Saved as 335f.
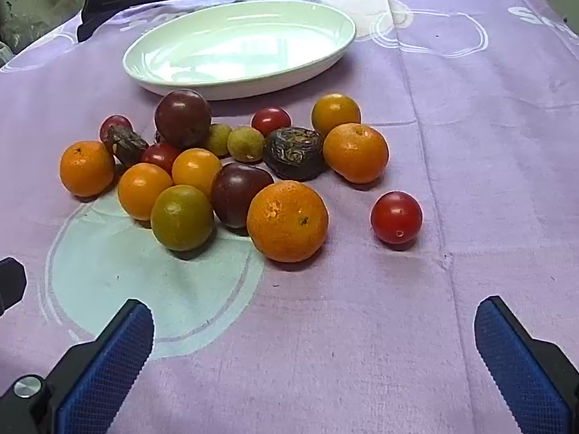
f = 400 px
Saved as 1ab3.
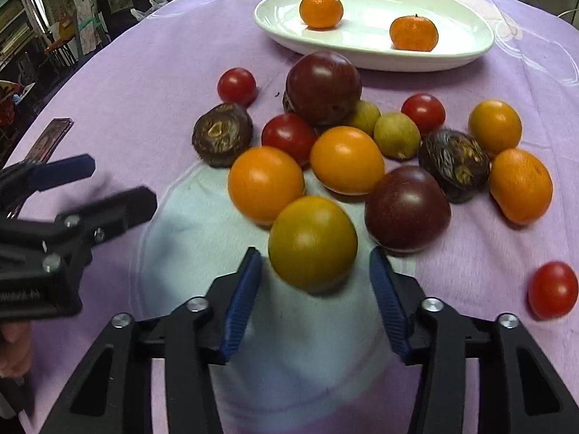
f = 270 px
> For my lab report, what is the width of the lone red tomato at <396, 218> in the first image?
Best guess: 30mm.
